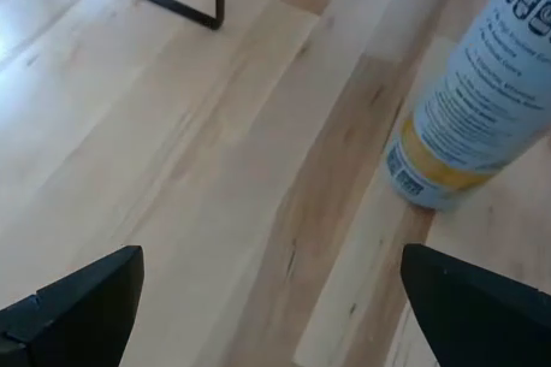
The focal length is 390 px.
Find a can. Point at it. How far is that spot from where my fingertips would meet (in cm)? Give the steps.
Where the fingertips would meet: pixel (276, 264), depth ~ 11.0 cm
Can: pixel (535, 60), depth ~ 14.2 cm
Ahead = object depth - fingertip depth = 14.2 - 11.0 = 3.2 cm
Right of the fingertips ~ 9.9 cm
Down from the fingertips ~ -6.9 cm
Straight-line distance = sqrt(ahead**2 + right**2 + down**2) = sqrt(3.2**2 + 9.9**2 + (-6.9)**2) = 12.5 cm
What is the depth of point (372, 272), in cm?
22.5
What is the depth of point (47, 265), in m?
0.220
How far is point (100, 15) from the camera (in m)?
0.311
